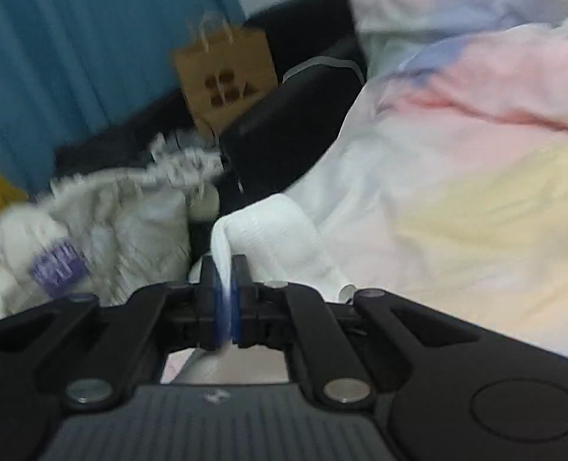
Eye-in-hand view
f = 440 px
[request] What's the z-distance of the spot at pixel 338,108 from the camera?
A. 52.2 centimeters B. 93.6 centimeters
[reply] B
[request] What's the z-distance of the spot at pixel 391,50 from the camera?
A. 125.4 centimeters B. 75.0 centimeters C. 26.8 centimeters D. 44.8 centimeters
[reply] B
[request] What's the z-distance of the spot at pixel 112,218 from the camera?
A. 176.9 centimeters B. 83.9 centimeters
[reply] B
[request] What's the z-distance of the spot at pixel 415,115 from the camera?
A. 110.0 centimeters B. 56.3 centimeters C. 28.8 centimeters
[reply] B
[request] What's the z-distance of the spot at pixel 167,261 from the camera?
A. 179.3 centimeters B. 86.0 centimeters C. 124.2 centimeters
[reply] B
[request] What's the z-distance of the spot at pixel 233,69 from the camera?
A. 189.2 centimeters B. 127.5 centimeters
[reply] B
